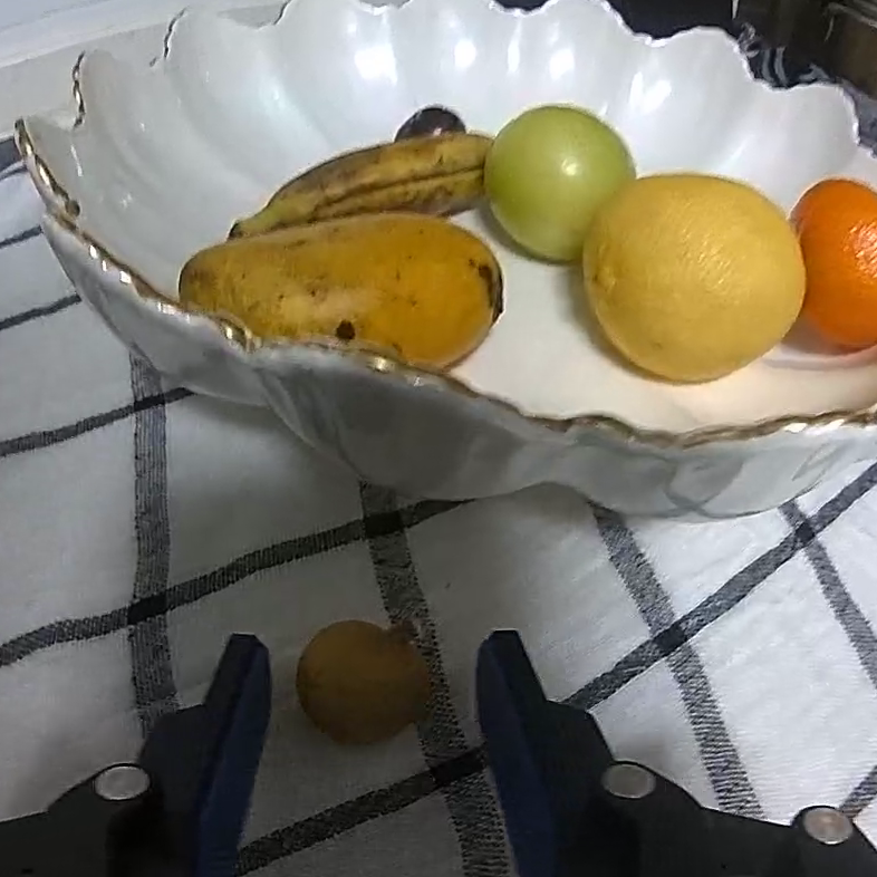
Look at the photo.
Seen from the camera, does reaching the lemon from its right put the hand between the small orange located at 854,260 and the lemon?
yes
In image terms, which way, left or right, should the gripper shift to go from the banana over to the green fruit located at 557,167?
right
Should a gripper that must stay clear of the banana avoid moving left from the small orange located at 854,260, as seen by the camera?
yes
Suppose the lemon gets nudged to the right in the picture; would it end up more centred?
no
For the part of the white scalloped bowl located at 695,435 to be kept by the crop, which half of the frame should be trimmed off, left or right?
left
